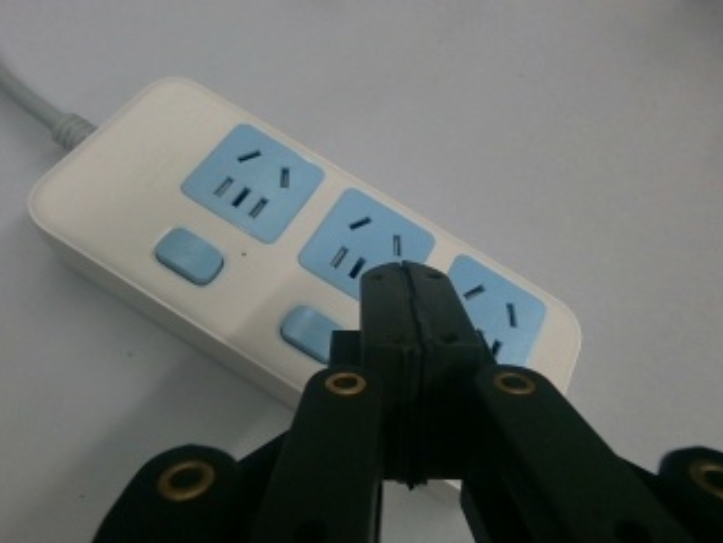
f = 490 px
lens-to-pixel <53, 381> distance: 14.6 cm.
pixel <48, 360> depth (from camera): 14.8 cm.
pixel <57, 238> distance from pixel <53, 381>: 4.4 cm.
depth of pixel <57, 238>: 13.6 cm.
depth to pixel <231, 59>: 21.1 cm.
measured depth of pixel <495, 59>: 24.7 cm.
